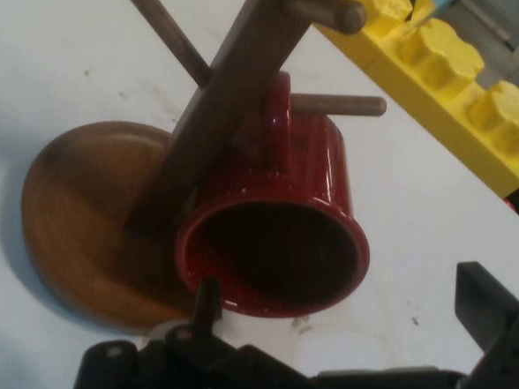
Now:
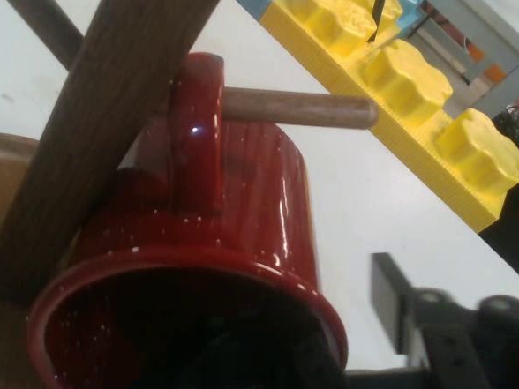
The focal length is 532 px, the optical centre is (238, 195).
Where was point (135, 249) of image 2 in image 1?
[243, 189]
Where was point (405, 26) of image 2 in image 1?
[442, 2]
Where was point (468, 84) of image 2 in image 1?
[512, 50]
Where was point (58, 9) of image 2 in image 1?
[196, 53]
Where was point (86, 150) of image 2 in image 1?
[209, 134]
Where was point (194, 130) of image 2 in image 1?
[274, 120]
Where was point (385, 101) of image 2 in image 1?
[420, 77]
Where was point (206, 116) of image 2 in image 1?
[281, 112]
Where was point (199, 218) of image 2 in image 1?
[277, 173]
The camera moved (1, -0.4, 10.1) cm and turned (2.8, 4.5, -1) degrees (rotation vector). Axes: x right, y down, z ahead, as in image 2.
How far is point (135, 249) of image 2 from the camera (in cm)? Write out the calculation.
Same point in image 1: (243, 189)
Lens distortion: small
With the camera's turn undone = (243, 189) rotated by (-2.8, -4.5, 1) degrees = (201, 215)
Shift in x = 201 - 135 = 66 px
Pixels from centre = 201 - 238 = -37 px
Depth = (focal length · move right - pixels from centre · move ahead) / shift = (532 · 1 - (-37) · 10.1) / 66 = (532 - (-373.7)) / 66 = 905.7 / 66 = 13.7 cm
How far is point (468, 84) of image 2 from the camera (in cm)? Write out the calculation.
Same point in image 1: (512, 50)
Lens distortion: small
With the camera's turn undone = (512, 50) rotated by (-2.8, -4.5, 1) degrees = (460, 86)
Shift in x = 460 - 468 = -8 px, too small to triangulate
Estimated depth ≈ 239.4 cm
